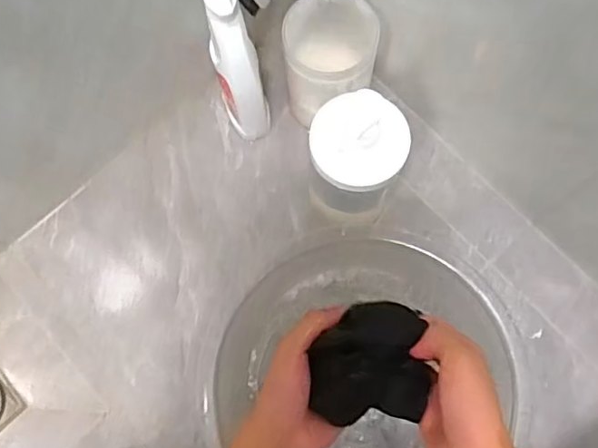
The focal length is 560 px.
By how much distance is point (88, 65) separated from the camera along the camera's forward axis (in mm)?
547

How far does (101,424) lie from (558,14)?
586 millimetres

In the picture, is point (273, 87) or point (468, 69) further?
point (273, 87)

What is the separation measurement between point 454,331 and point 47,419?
459 mm

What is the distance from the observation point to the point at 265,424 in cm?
44.3

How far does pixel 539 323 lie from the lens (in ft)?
2.078

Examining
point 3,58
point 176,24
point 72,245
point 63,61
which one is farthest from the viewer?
point 72,245

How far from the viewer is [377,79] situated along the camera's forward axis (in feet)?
2.274

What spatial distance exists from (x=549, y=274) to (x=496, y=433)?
0.324m

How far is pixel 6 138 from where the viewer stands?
0.540 m

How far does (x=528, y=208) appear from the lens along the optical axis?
2.106 ft

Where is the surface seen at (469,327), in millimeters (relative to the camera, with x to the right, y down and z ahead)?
(187, 114, 615)

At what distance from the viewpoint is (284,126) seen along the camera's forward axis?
0.697m

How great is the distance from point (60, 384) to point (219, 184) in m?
0.290

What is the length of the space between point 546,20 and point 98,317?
0.538 m

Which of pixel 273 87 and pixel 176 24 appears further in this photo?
pixel 273 87

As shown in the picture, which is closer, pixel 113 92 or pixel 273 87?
pixel 113 92

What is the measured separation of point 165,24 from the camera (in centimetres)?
57.6

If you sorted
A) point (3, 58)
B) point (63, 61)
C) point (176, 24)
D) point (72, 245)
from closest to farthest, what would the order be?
point (3, 58) < point (63, 61) < point (176, 24) < point (72, 245)

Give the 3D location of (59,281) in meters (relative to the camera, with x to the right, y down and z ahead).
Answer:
(-0.279, 0.067, 0.655)

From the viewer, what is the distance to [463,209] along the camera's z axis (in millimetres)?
666

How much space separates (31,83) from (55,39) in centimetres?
5.0

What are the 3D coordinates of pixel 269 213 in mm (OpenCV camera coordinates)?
(-36, -12, 679)
